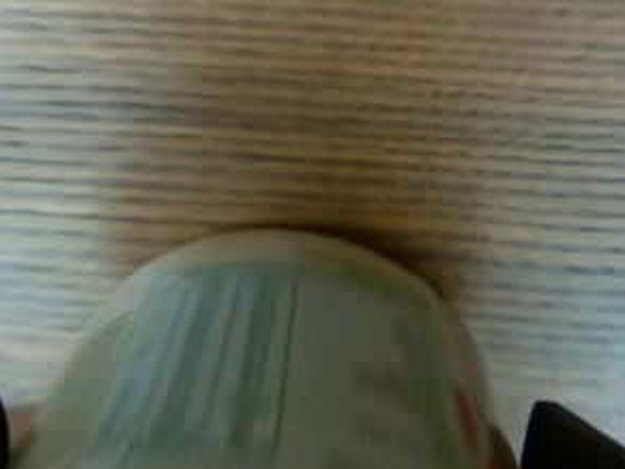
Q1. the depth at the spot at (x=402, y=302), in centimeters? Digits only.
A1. 9.8

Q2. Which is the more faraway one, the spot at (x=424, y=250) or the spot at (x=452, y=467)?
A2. spot at (x=424, y=250)

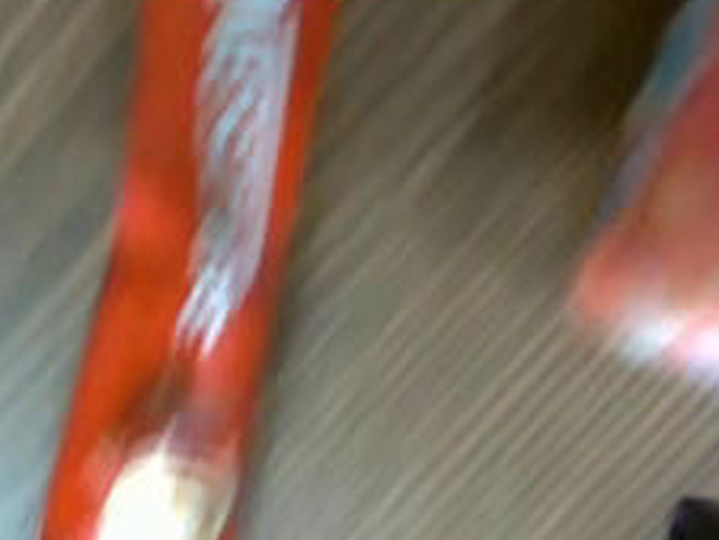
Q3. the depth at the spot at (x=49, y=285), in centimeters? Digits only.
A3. 14.5

